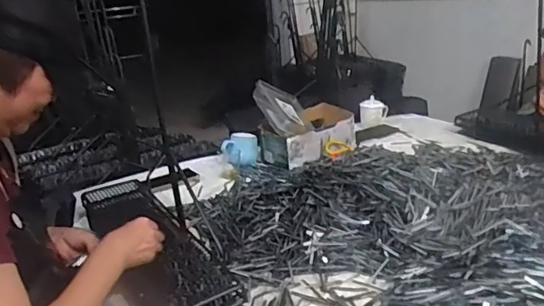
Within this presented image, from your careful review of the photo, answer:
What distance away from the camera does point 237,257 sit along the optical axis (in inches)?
39.49

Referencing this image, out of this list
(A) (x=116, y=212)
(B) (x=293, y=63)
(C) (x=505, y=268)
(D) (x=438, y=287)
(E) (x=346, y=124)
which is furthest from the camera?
(B) (x=293, y=63)

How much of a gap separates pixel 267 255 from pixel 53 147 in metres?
1.132

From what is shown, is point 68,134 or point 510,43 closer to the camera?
point 68,134

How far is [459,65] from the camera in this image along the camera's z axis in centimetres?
251.5

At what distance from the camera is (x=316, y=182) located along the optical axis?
114.6 centimetres

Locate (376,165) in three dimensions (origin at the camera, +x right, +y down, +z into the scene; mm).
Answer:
(229, 27, 1116)

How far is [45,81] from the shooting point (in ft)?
2.571

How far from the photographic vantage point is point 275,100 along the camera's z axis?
144.8 centimetres

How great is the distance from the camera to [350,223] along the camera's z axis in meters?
1.016

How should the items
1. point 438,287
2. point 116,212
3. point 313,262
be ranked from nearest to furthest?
point 438,287, point 313,262, point 116,212

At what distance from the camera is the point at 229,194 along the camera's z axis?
1267 mm

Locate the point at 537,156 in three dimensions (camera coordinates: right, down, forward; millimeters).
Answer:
(736, 10, 1409)

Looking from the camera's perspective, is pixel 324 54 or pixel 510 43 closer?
pixel 324 54

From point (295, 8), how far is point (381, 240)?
209.2 cm

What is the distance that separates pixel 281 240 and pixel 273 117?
1.522 ft

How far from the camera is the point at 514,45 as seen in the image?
7.524 ft

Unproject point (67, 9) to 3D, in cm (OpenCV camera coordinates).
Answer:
(-36.0, -25.1, 89.2)

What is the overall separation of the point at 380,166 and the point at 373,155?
5.5cm

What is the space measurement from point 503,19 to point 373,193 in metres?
1.647

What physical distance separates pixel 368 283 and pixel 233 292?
0.248 metres

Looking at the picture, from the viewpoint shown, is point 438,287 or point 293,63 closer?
point 438,287

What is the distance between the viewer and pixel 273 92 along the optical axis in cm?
147.9
